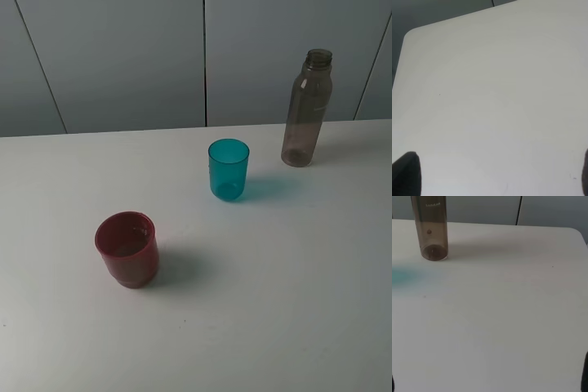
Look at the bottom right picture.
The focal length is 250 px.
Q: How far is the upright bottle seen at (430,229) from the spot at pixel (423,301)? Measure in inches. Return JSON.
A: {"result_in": 5.0}
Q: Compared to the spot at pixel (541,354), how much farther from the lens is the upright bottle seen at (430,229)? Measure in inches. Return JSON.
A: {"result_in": 2.4}
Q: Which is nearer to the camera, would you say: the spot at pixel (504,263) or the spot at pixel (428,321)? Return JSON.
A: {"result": "spot at pixel (428,321)"}
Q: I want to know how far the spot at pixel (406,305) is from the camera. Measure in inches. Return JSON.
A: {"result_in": 16.2}
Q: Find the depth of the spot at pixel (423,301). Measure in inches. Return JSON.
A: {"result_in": 16.6}
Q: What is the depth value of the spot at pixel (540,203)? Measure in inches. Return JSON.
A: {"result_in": 25.2}
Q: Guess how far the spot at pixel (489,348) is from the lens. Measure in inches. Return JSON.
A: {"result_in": 14.7}
